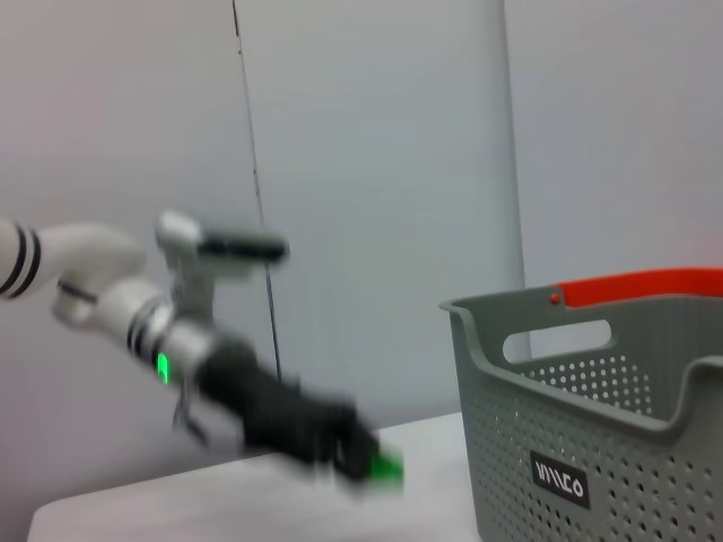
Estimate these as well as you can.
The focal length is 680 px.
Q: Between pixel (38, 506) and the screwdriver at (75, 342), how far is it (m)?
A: No screwdriver in view, so I can't say.
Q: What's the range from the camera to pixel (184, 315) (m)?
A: 0.56 metres.
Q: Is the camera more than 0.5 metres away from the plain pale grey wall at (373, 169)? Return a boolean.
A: True
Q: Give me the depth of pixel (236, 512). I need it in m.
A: 0.67 metres.
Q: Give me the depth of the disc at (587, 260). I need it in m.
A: This image doesn't seem to have a disc in it.
